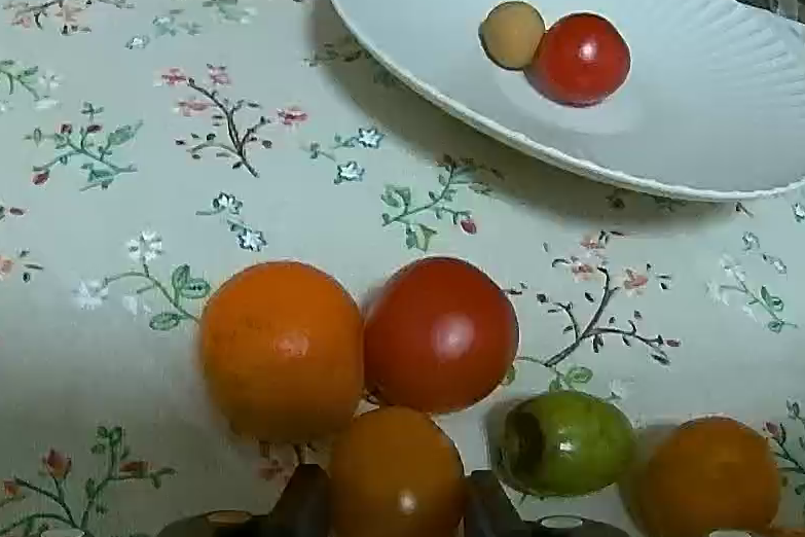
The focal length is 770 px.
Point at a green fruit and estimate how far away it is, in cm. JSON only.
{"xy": [565, 442], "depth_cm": 17.8}
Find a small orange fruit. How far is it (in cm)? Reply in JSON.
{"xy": [397, 489], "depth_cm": 14.6}
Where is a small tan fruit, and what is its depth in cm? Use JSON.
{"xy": [512, 34], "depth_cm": 29.9}
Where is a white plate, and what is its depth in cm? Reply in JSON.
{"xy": [725, 121], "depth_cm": 29.5}
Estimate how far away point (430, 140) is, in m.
0.27
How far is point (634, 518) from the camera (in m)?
0.19
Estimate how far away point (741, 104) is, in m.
0.30
